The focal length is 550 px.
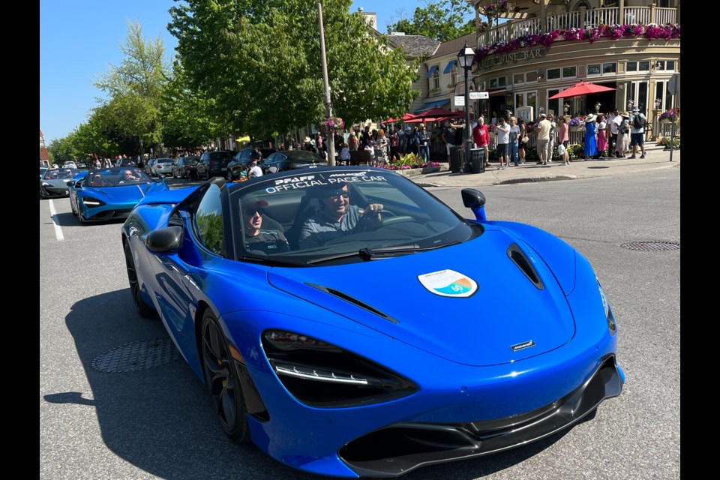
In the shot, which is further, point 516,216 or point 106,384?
point 516,216

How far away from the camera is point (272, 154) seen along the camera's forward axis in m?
23.7

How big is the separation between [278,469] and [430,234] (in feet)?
5.43

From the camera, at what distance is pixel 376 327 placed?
2.37m

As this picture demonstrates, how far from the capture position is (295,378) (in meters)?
2.27

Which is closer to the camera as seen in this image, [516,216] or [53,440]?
[53,440]

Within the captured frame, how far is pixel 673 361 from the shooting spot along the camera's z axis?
3.59m

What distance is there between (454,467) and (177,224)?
9.30 feet

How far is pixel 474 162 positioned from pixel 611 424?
17.3 metres

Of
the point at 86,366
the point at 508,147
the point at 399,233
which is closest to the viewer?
the point at 399,233

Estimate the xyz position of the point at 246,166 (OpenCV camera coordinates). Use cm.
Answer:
(-542, -349, 2641)

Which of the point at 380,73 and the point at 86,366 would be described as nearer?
the point at 86,366

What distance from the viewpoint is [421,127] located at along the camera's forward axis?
2670 cm

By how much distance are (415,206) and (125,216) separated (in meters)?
11.5

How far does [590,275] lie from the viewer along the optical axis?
3068mm

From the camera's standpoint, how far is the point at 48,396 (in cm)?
362

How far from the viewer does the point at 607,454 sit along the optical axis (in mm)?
2584

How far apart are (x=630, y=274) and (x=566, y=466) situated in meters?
3.76

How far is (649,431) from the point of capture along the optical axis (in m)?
2.77

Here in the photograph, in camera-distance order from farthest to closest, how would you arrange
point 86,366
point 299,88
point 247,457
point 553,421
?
point 299,88 > point 86,366 > point 247,457 > point 553,421

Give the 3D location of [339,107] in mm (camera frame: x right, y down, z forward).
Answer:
(-1031, -6615, 27641)

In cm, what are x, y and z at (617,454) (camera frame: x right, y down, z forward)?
(120, 100, 257)

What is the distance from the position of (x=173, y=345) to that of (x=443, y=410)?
2.98 m
